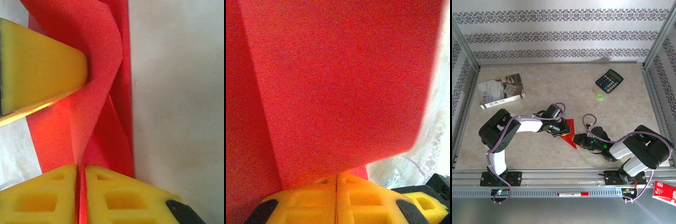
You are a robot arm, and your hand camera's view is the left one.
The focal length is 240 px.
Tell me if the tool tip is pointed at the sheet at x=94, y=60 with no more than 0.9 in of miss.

no

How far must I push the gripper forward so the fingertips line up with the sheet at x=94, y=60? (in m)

0.026 m

